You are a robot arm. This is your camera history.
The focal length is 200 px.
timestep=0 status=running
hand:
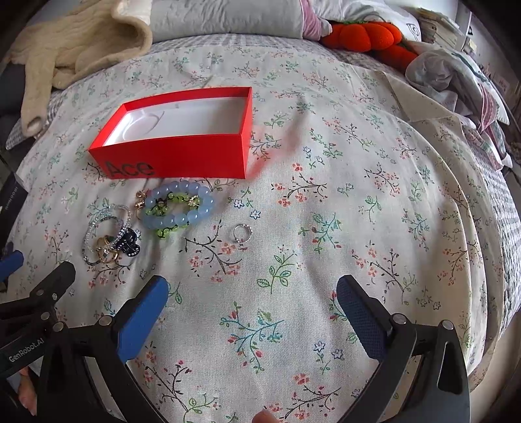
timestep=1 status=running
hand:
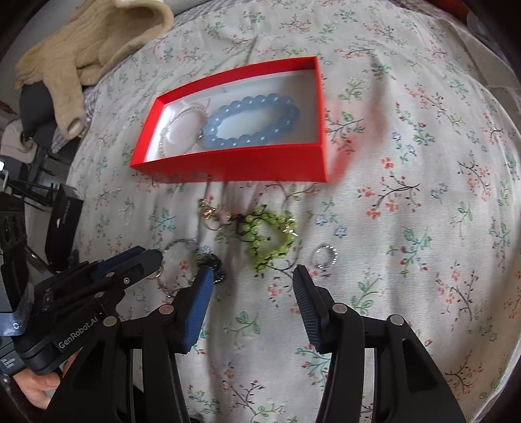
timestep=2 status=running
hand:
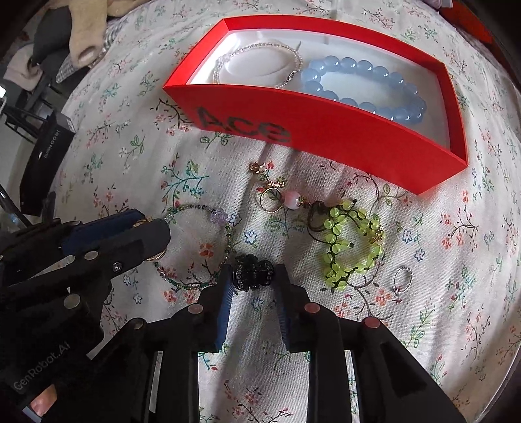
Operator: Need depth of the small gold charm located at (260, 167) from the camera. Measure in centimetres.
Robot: About 13.7 cm.
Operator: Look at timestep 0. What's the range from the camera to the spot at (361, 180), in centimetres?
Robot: About 20.8 cm.
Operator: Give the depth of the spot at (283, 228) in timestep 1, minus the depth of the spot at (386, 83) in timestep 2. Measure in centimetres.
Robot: 7.4 cm.
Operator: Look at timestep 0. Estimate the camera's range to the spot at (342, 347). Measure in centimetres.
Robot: About 12.6 cm.
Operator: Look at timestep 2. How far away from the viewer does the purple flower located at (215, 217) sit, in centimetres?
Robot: About 13.8 cm.
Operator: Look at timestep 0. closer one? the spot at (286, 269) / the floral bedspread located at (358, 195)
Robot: The spot at (286, 269).
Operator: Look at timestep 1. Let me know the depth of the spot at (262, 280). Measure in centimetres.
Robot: About 15.3 cm.
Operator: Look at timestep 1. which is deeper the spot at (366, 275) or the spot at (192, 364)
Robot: The spot at (192, 364).
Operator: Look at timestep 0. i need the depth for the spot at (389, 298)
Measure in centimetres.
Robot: About 14.6 cm.
